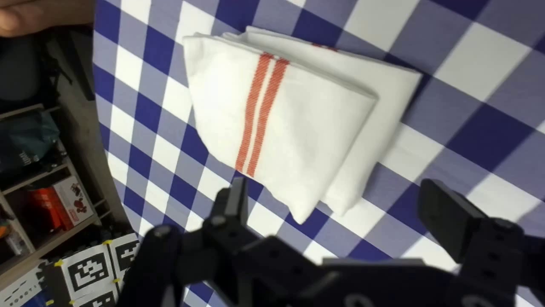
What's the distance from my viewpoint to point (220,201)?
The distance from the camera to point (220,201) is 13.3 centimeters.

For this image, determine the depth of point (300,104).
Point (300,104) appears at a camera distance of 27.8 centimeters.

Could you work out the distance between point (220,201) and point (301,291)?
A string stretched from point (220,201) to point (301,291) would measure 6.4 centimeters.

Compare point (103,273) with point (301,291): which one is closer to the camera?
Checking point (103,273) against point (301,291), the one with less depth is point (301,291).

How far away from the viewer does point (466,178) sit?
Relative to the camera, point (466,178) sits at a depth of 26.7 centimeters.

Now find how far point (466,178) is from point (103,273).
The distance separating point (103,273) and point (466,178) is roughly 198.6 centimeters.

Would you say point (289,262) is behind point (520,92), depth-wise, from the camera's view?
no

